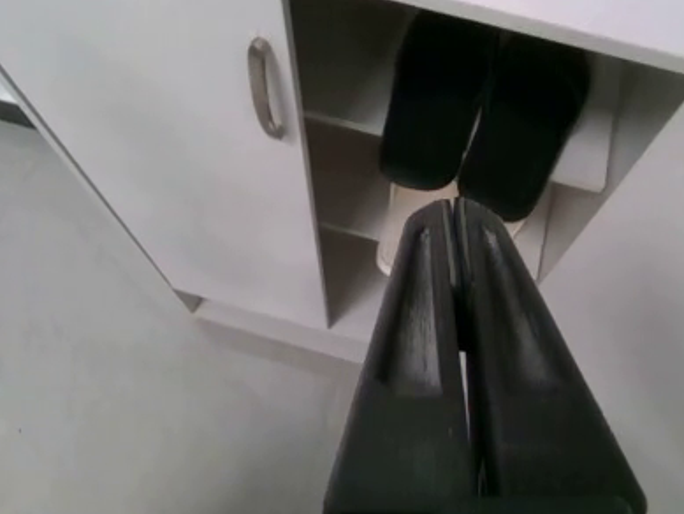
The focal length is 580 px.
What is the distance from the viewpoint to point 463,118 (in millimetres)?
533

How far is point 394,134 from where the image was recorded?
54.5cm

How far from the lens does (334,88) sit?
55.9cm

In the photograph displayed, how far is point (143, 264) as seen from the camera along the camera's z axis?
1054mm

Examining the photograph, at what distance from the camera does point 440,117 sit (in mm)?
536

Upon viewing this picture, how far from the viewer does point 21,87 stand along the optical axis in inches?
21.53

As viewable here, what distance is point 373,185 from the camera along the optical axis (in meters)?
0.722

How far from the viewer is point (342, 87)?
1.835 ft

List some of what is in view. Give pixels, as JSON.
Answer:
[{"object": "black slippers", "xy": [487, 102]}]
